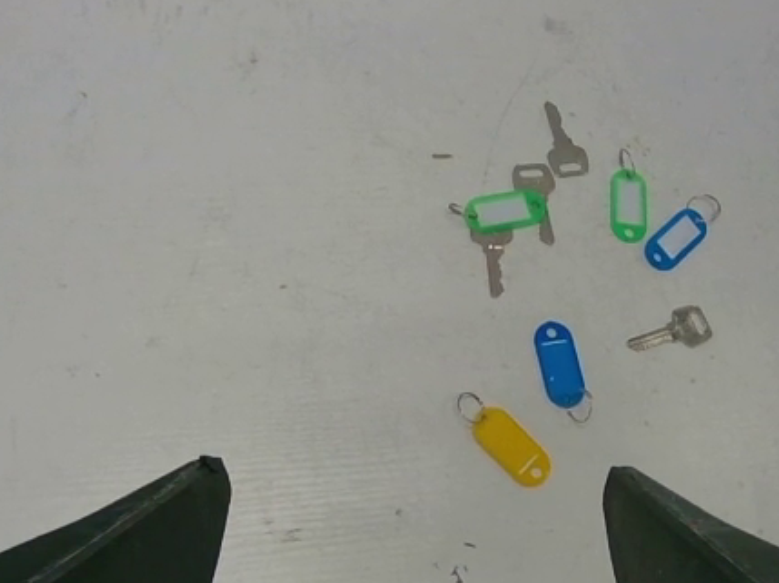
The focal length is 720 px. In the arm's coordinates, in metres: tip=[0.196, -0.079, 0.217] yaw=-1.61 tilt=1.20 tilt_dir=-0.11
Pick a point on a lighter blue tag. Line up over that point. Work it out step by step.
Lighter blue tag: at (680, 237)
Spot straight below the gripper: (356, 561)
Offset right in the picture ≈ 0.184 m
Offset up in the picture ≈ 0.191 m
Picture right, in the arm's axes = (cos(yaw), sin(yaw)) = (cos(-1.61), sin(-1.61)) = (-0.039, -0.999)
Picture up, in the arm's axes = (-sin(yaw), cos(yaw)) = (0.999, -0.039)
Move = offset right × picture right + offset up × picture up = 0.184 × (-0.039, -0.999) + 0.191 × (0.999, -0.039) = (0.184, -0.191) m
New position = tip + move = (0.196, -0.079) + (0.184, -0.191) = (0.380, -0.270) m
Distance to move = √(0.184² + (-0.191)²) = 0.265 m
Lined up to begin with (within 0.02 m)? 0.265 ≥ 0.02, so no
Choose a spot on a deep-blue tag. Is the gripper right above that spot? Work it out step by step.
Deep-blue tag: at (558, 362)
Spot straight below the gripper: (356, 561)
Offset right in the picture ≈ 0.105 m
Offset up in the picture ≈ 0.108 m
Picture right, in the arm's axes = (cos(yaw), sin(yaw)) = (cos(-1.61), sin(-1.61)) = (-0.039, -0.999)
Picture up, in the arm's axes = (-sin(yaw), cos(yaw)) = (0.999, -0.039)
Move = offset right × picture right + offset up × picture up = 0.105 × (-0.039, -0.999) + 0.108 × (0.999, -0.039) = (0.104, -0.109) m
New position = tip + move = (0.196, -0.079) + (0.104, -0.109) = (0.300, -0.188) m
Distance to move = √(0.104² + (-0.109)²) = 0.151 m
Lined up (within 0.02 m)? 0.151 ≥ 0.02, so no
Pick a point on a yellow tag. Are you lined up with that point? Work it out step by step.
Yellow tag: at (511, 444)
Spot straight below the gripper: (356, 561)
Offset right in the picture ≈ 0.077 m
Offset up in the picture ≈ 0.061 m
Picture right, in the arm's axes = (cos(yaw), sin(yaw)) = (cos(-1.61), sin(-1.61)) = (-0.039, -0.999)
Picture up, in the arm's axes = (-sin(yaw), cos(yaw)) = (0.999, -0.039)
Move = offset right × picture right + offset up × picture up = 0.077 × (-0.039, -0.999) + 0.061 × (0.999, -0.039) = (0.058, -0.079) m
New position = tip + move = (0.196, -0.079) + (0.058, -0.079) = (0.254, -0.158) m
Distance to move = √(0.058² + (-0.079)²) = 0.098 m
Lined up (within 0.02 m)? 0.098 ≥ 0.02, so no
